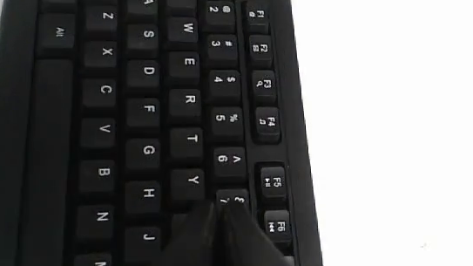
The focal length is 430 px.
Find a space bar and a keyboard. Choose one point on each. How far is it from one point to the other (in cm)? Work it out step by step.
Space bar: pixel (43, 219), depth ≈ 17.3 cm
Keyboard: pixel (145, 90), depth ≈ 19.6 cm
Difference across the image ≈ 6.6 cm
Depth difference = 19.6 − 17.3 = 2.3 cm
Distance = √(difference across the image² + depth difference²) = √(6.6² + 2.3²) = 7.0 cm
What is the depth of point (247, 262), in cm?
8.2
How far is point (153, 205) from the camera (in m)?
0.18
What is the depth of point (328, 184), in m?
0.22
